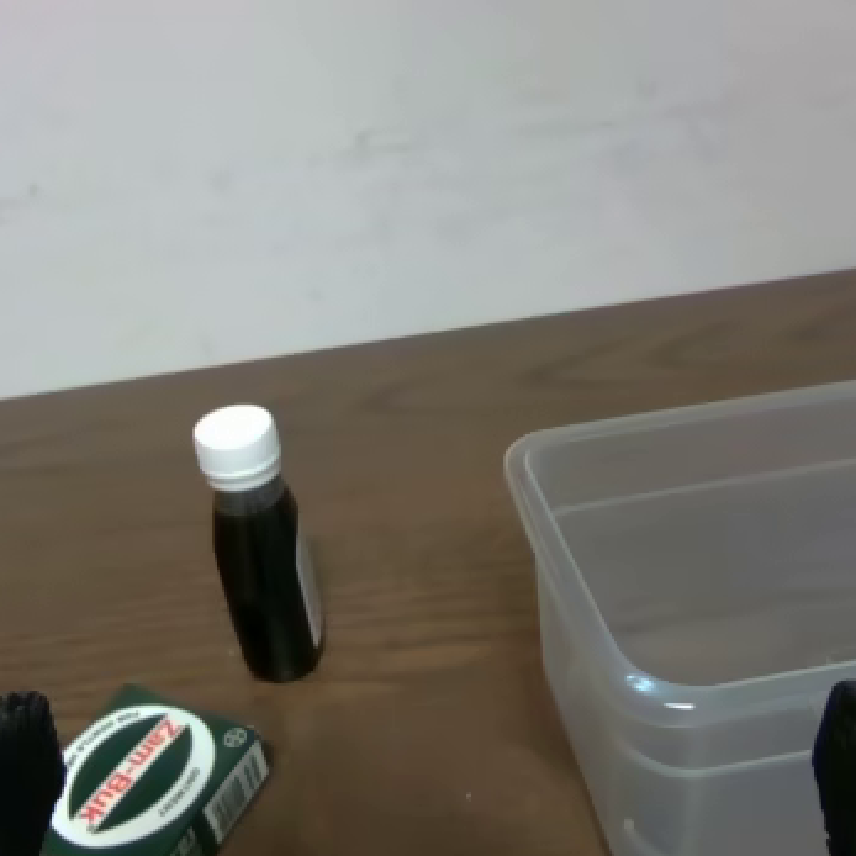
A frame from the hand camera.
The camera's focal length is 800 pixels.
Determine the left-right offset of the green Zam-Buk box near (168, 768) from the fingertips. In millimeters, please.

86 millimetres left

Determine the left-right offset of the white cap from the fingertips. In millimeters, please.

68 millimetres left

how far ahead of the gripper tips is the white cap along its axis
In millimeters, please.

199 millimetres

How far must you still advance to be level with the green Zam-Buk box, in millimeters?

130 millimetres

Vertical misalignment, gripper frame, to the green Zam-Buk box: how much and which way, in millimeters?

152 millimetres down

